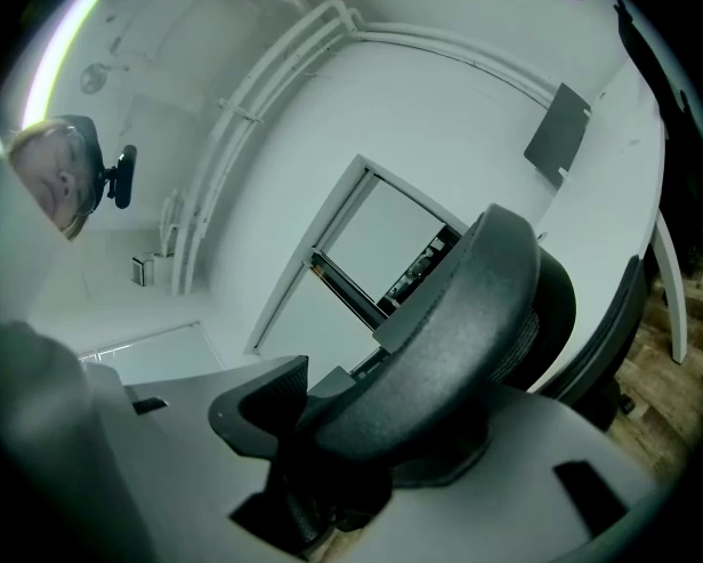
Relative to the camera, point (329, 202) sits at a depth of 104.4 cm.
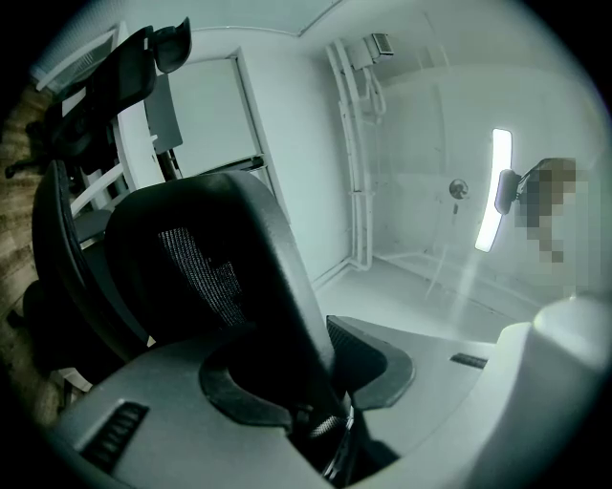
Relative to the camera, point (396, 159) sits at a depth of 174.5 cm.
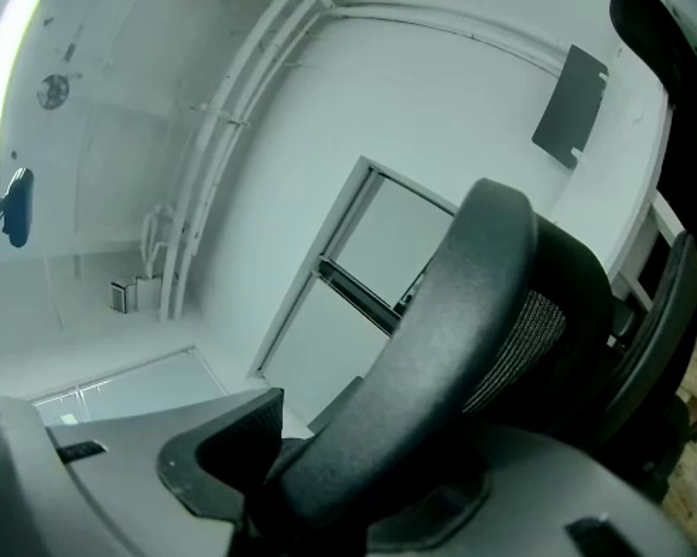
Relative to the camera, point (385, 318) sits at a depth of 140.7 cm.
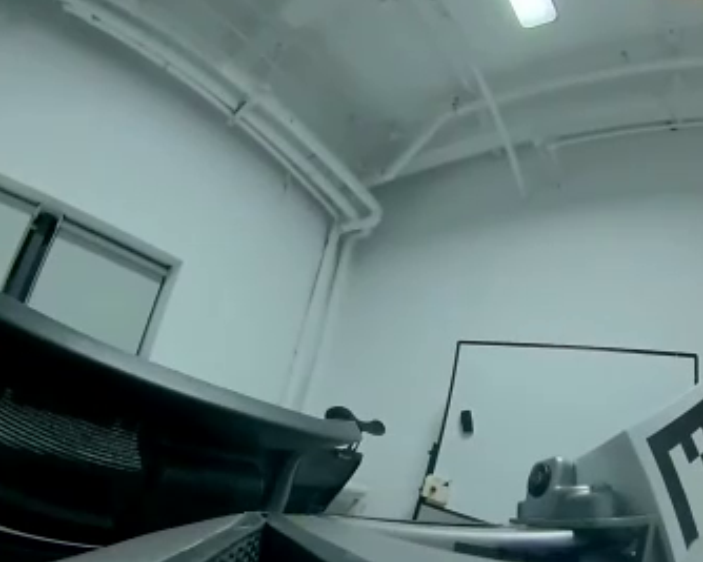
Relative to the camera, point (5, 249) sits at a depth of 99.3 cm.
